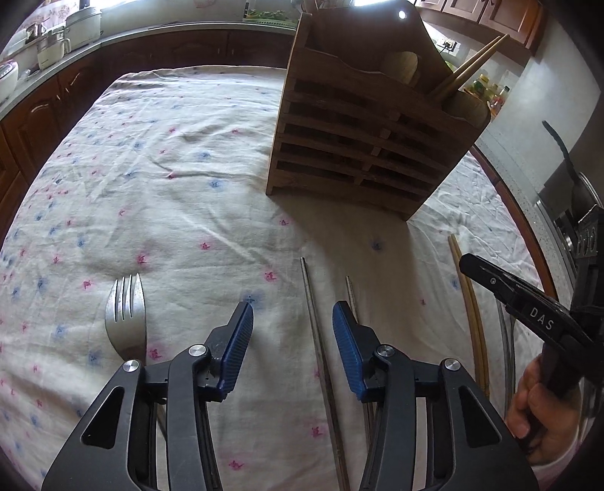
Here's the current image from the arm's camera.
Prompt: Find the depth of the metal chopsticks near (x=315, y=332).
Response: ~0.13 m

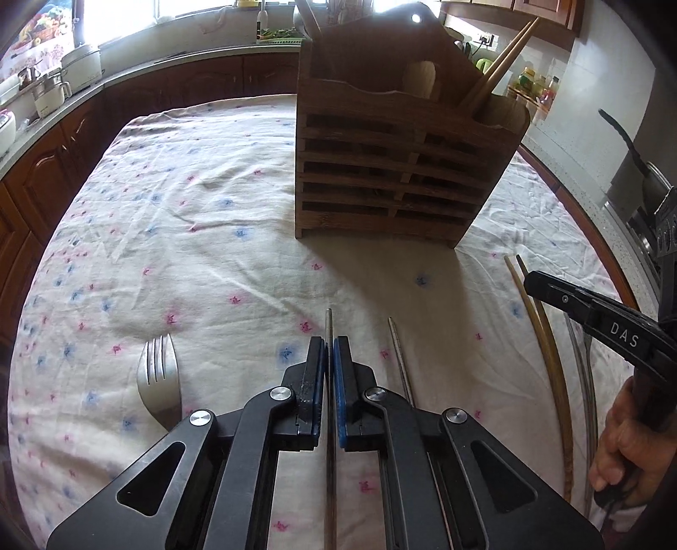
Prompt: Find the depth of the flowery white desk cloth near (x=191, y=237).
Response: ~0.18 m

